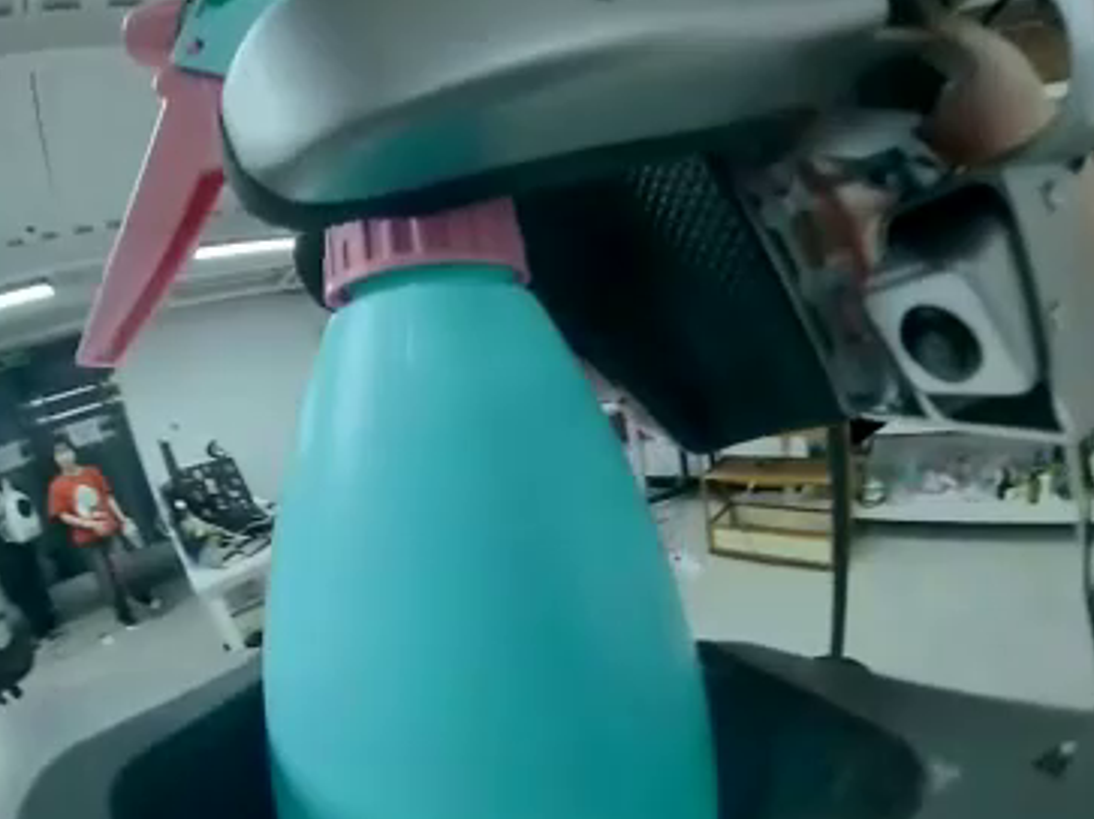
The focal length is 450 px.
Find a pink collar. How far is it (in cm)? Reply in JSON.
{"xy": [420, 251], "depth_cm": 8.0}
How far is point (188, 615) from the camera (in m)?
3.221
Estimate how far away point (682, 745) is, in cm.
6.6
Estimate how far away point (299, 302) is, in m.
5.344
